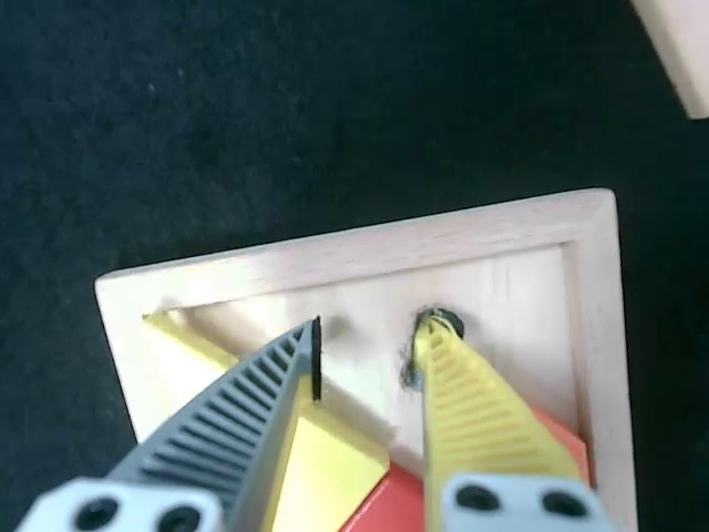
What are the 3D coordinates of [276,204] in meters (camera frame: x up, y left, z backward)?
(0.012, 0.015, -0.112)

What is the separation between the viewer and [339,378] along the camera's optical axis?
12.1cm

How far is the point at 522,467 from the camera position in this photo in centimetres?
8.2

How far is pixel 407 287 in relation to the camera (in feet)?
0.379

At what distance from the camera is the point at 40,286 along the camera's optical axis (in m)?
0.117

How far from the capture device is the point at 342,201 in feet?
0.368

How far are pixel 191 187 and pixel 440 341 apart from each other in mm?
65

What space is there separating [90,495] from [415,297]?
0.240 ft

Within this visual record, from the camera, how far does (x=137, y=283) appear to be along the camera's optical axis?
0.369 feet

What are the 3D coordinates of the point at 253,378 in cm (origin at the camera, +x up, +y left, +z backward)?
(-2.4, 1.8, -10.2)

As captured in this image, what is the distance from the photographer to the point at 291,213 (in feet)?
0.371

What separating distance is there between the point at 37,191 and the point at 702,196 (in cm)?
14.7

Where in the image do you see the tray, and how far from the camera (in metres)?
[366,237], 0.111 metres

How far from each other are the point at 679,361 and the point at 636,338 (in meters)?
0.013

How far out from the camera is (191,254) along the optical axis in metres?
0.116
